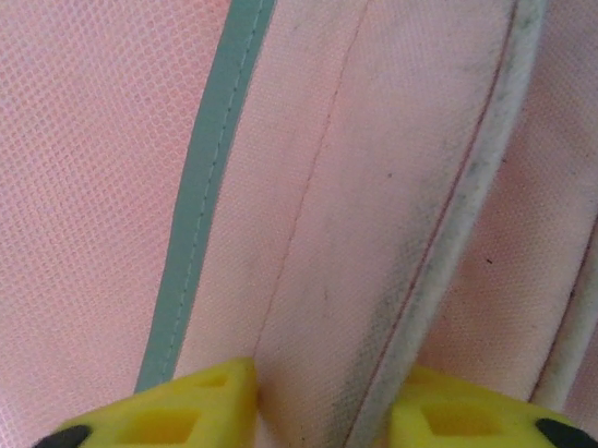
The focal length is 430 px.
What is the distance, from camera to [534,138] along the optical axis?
0.093 m

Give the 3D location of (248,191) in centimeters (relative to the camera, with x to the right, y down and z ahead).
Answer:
(-1.1, -0.7, 9.7)

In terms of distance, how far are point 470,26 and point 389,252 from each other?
1.57 inches

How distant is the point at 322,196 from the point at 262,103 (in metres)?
0.027

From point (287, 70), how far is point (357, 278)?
0.046 meters

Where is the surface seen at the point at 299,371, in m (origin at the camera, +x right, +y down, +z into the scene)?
(0.000, 0.028, 0.082)

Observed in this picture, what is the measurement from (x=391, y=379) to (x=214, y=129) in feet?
0.225

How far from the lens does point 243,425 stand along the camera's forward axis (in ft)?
0.261

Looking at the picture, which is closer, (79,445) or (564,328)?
(79,445)

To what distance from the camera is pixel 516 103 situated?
2.58 inches

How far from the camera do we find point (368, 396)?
7.2cm

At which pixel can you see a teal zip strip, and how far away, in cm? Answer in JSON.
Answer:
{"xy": [212, 177], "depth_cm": 10.4}

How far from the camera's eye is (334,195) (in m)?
0.081

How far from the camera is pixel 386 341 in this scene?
0.237 ft

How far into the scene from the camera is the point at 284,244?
0.089 metres

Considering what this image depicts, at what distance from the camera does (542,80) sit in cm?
9.1

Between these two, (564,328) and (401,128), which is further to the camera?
(564,328)

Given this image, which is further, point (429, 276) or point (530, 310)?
point (530, 310)
